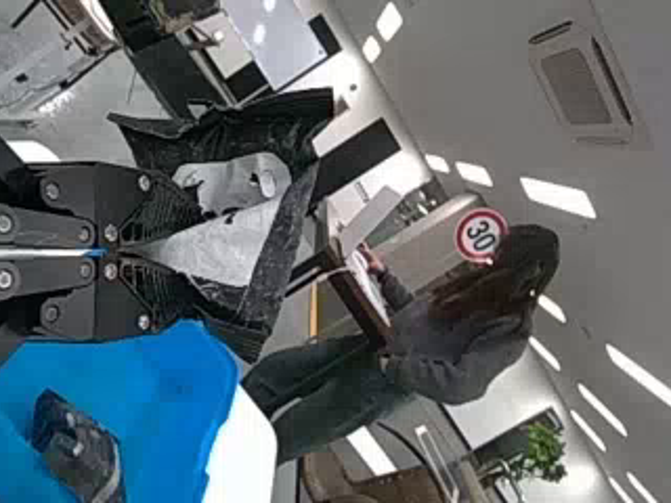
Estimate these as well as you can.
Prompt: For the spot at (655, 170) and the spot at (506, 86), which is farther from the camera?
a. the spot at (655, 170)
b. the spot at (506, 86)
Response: b

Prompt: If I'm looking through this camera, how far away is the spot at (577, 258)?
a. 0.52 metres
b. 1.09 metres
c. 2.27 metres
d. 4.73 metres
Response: d

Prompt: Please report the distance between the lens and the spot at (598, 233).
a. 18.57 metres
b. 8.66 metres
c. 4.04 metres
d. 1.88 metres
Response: c

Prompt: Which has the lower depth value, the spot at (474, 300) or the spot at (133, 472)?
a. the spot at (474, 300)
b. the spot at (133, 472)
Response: b

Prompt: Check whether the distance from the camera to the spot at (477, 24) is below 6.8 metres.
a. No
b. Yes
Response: b

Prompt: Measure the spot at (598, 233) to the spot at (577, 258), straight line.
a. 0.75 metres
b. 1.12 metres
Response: a

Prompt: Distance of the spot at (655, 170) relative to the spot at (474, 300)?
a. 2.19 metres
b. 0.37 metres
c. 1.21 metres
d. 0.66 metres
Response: a

